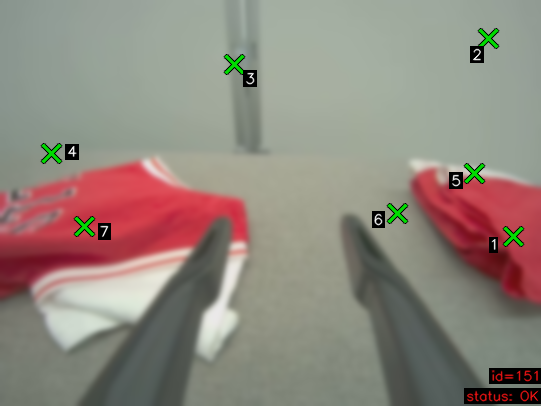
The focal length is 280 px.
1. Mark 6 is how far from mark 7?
roughly 29.2 centimeters
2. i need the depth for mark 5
roughly 27.4 centimeters
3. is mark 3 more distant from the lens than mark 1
yes
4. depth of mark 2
roughly 57.8 centimeters
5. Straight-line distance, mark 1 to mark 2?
roughly 60.6 centimeters
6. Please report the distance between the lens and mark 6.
roughly 29.9 centimeters
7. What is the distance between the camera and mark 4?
roughly 44.1 centimeters
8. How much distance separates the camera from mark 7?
roughly 21.4 centimeters
